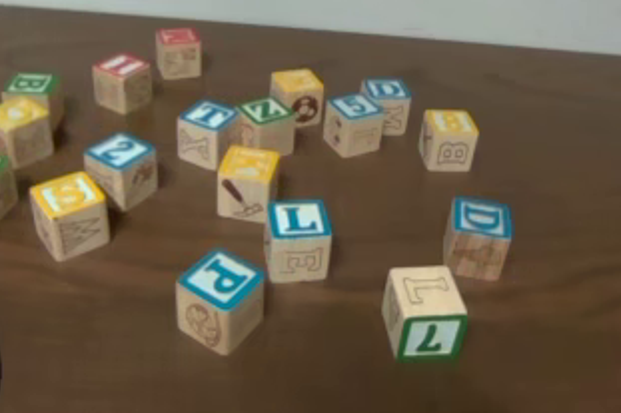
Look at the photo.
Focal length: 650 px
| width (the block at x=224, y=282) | 4.1 centimetres |
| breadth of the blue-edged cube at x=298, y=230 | 3.3 centimetres |
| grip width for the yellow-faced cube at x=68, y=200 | 3.7 centimetres |
